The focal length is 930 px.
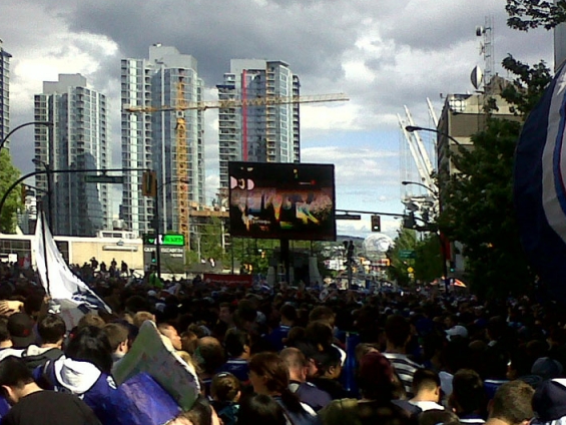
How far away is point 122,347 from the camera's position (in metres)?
7.50

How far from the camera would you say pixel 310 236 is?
37.9 metres

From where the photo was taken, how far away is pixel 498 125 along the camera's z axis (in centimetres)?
1963

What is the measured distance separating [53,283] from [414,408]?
7276 millimetres

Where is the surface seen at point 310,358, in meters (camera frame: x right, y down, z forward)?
(0.22, 1.19, 7.58)

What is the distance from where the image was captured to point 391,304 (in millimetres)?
20134

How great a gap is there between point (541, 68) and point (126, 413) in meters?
15.5

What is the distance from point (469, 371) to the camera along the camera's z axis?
6434 mm

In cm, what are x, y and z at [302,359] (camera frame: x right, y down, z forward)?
(14, 104, 662)

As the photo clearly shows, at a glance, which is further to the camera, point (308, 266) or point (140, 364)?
point (308, 266)

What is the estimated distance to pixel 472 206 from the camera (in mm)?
19414

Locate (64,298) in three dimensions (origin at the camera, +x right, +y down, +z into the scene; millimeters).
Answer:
(-2804, 1100, 11958)

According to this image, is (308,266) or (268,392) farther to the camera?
(308,266)

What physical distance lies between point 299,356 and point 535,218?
292cm

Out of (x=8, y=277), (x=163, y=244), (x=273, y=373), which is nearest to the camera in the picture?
(x=273, y=373)

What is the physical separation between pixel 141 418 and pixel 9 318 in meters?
5.40

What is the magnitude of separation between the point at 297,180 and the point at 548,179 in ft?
110

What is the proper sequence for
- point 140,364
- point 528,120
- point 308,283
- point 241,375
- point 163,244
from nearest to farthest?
1. point 140,364
2. point 528,120
3. point 241,375
4. point 308,283
5. point 163,244

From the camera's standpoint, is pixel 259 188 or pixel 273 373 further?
pixel 259 188

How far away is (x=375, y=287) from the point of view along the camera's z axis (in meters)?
53.0

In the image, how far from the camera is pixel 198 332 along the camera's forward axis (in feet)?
29.2

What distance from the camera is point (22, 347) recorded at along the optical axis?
795cm

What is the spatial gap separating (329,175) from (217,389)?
3194cm
